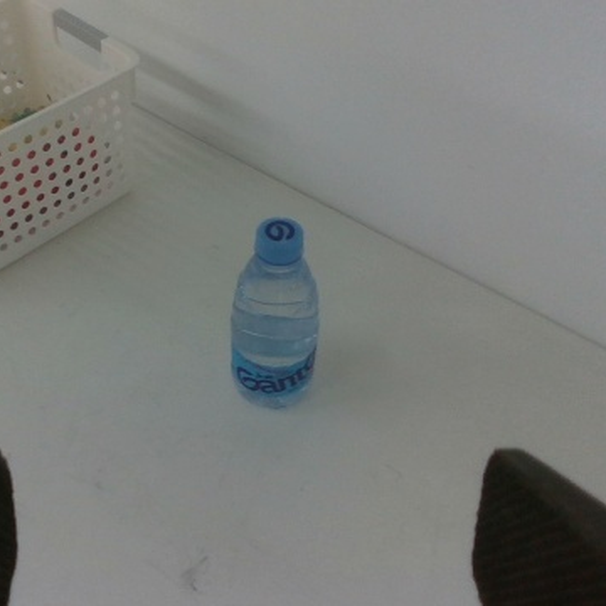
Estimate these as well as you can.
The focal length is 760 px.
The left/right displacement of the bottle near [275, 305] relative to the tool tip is 4.0 centimeters right.
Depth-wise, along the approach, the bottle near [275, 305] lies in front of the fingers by 37.6 centimeters.
